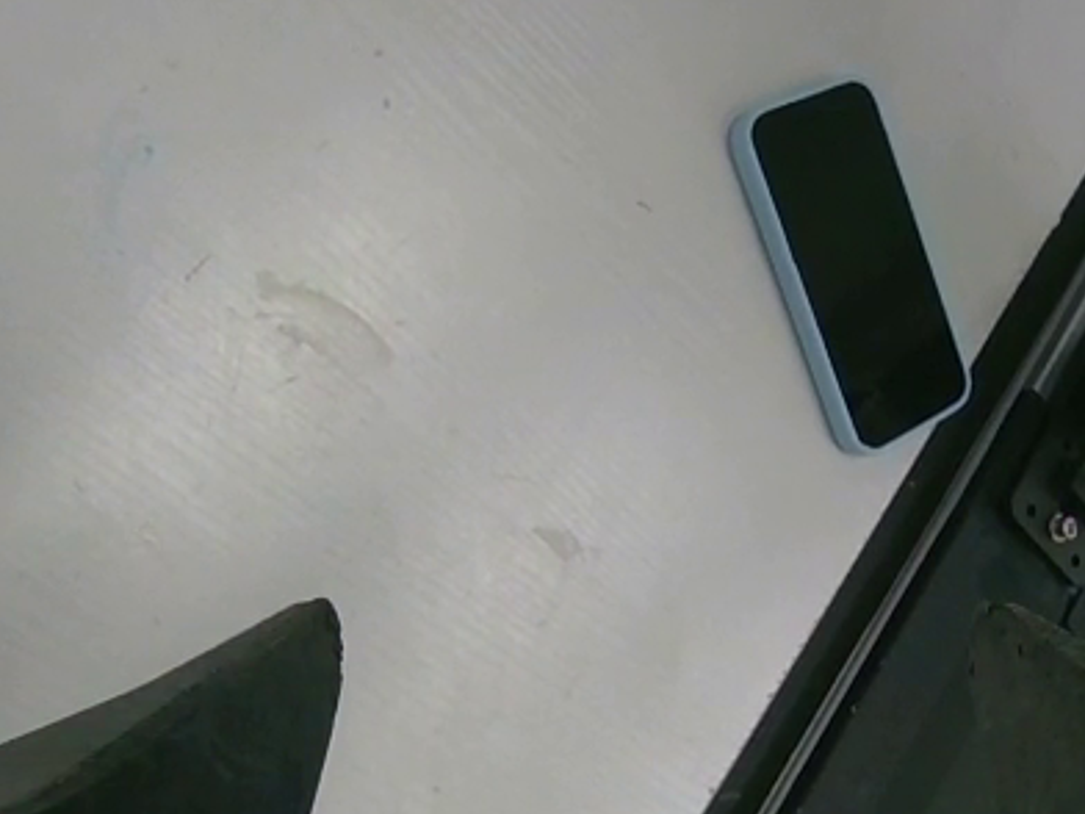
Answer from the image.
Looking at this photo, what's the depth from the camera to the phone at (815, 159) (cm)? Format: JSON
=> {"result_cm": 44.2}
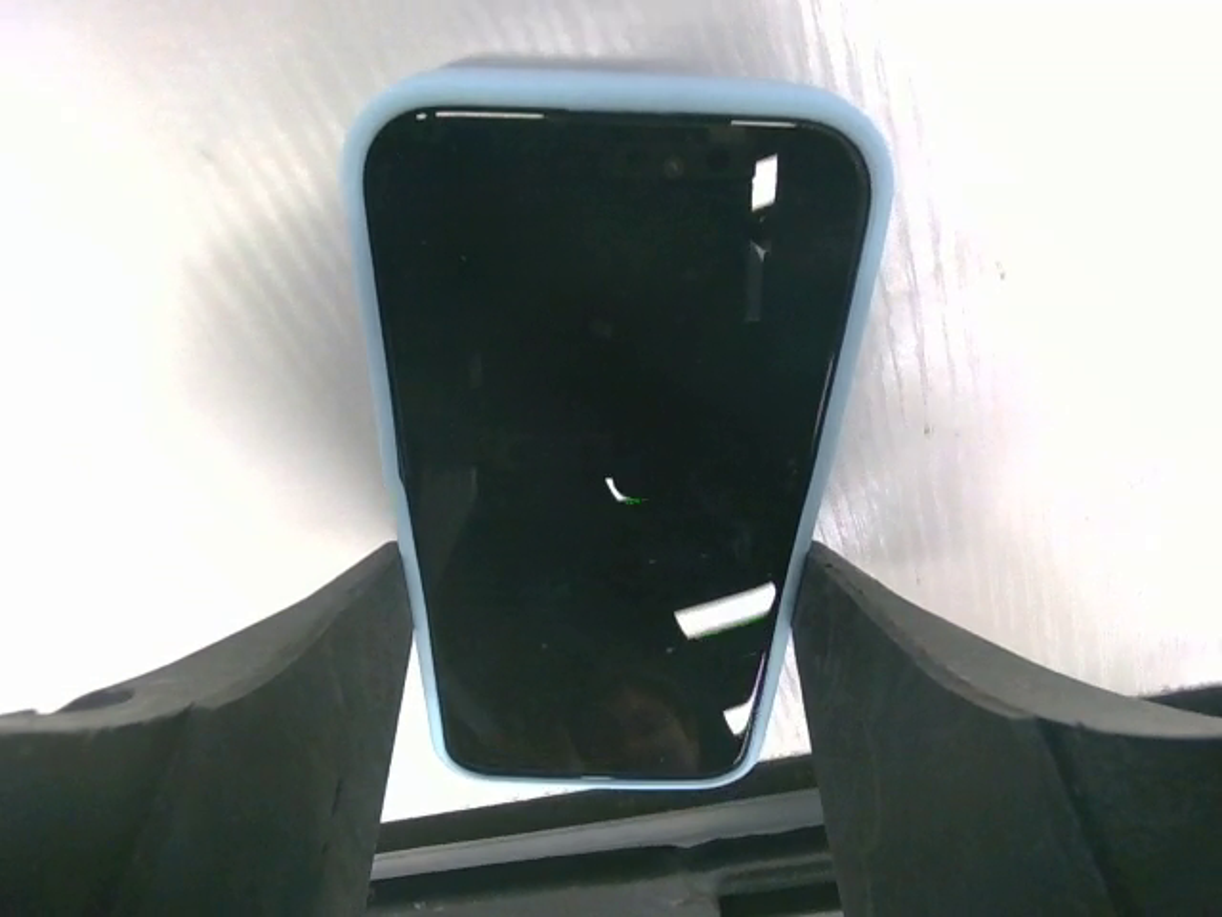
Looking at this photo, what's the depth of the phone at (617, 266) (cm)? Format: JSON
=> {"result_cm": 10.6}
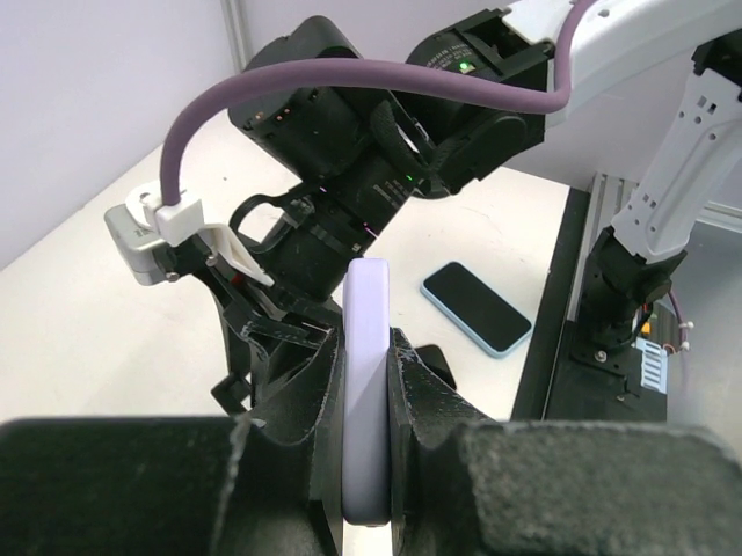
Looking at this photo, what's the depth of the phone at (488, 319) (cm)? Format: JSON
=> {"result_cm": 59.5}
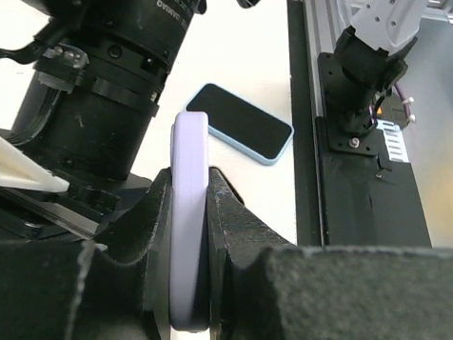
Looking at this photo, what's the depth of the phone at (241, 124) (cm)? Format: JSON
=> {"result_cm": 52.8}
